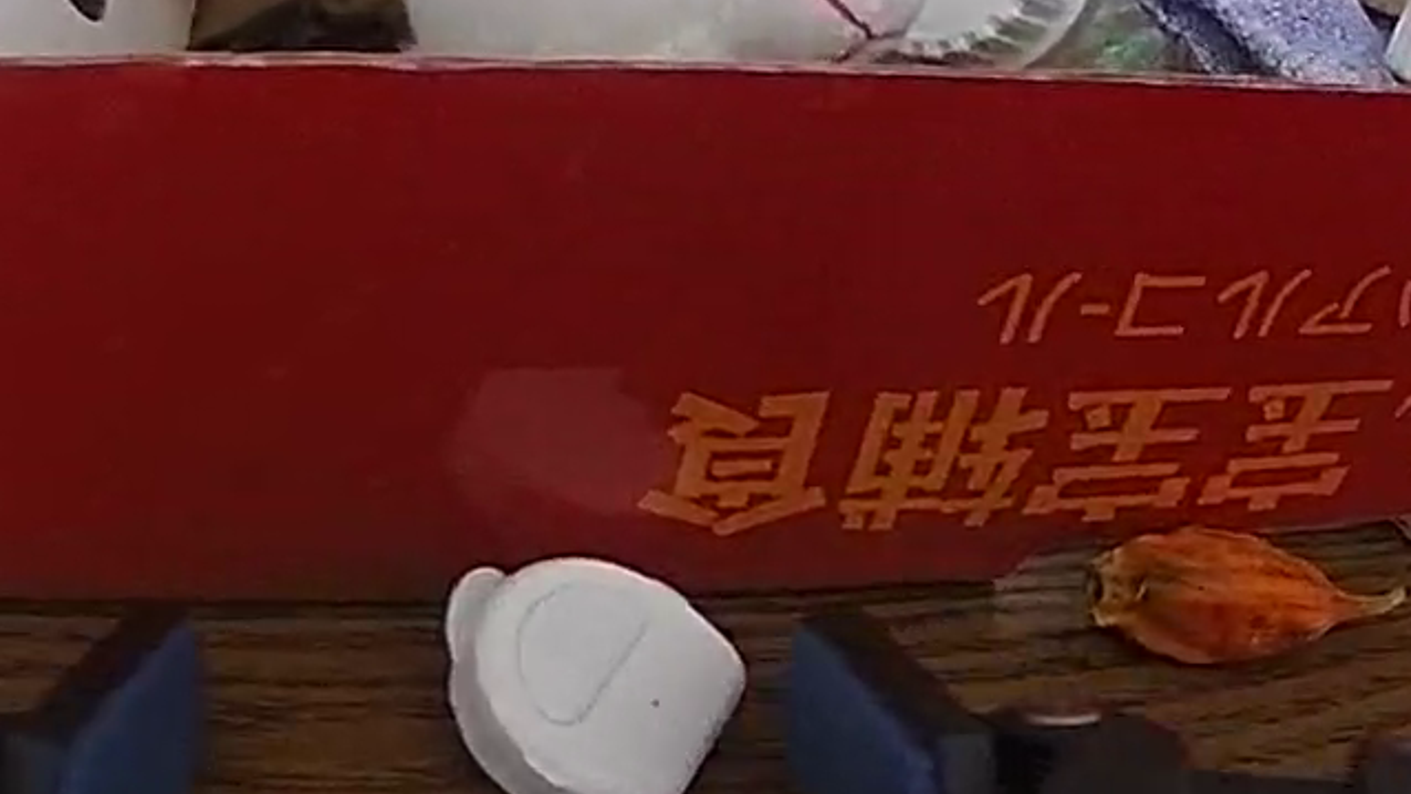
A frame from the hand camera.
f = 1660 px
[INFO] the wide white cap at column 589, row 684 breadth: 2.9 centimetres
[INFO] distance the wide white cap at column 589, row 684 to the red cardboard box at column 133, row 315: 5.6 centimetres
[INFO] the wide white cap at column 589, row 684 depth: 15.6 centimetres
